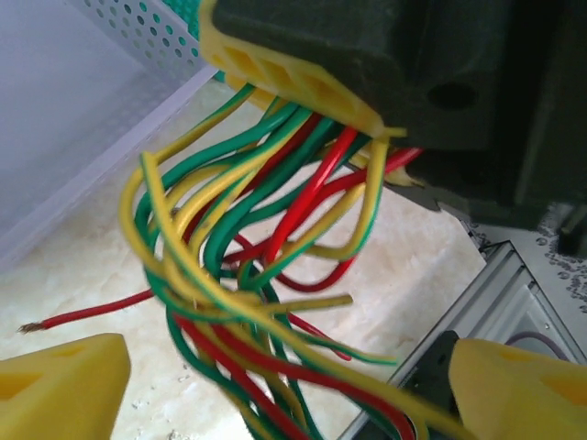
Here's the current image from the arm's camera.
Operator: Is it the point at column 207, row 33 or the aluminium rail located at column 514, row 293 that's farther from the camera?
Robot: the aluminium rail located at column 514, row 293
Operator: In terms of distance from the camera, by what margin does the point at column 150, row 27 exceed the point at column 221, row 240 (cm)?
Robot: about 25.1 cm
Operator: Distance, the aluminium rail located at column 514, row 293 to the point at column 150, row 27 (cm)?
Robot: about 58.7 cm
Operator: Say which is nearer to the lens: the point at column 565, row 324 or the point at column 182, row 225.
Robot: the point at column 182, row 225
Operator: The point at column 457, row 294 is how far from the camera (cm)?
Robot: about 48.3 cm
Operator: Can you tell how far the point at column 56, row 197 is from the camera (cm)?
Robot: about 23.1 cm
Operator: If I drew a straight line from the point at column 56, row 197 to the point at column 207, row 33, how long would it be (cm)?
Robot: about 21.4 cm
